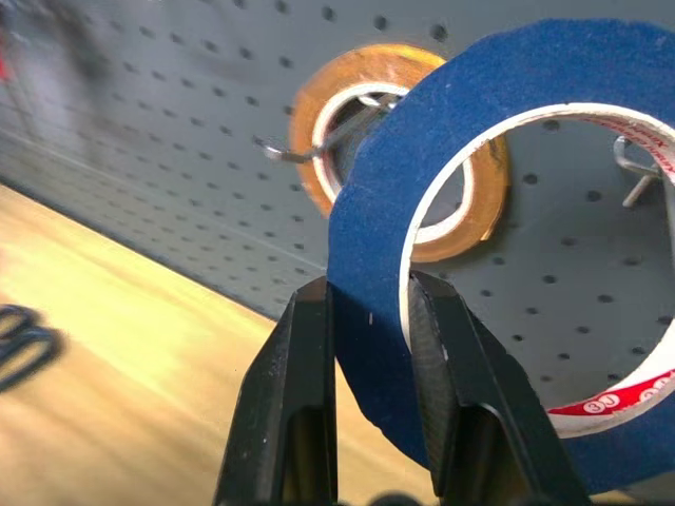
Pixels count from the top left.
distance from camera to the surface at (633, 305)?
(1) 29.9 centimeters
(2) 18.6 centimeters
2
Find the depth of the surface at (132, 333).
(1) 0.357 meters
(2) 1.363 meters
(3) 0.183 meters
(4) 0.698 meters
1
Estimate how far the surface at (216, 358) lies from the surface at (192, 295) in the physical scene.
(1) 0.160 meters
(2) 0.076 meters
2
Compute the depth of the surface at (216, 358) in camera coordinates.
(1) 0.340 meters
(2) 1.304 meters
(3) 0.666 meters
1
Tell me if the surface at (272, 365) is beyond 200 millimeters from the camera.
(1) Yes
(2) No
2
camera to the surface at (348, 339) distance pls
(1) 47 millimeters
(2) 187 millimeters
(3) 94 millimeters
3
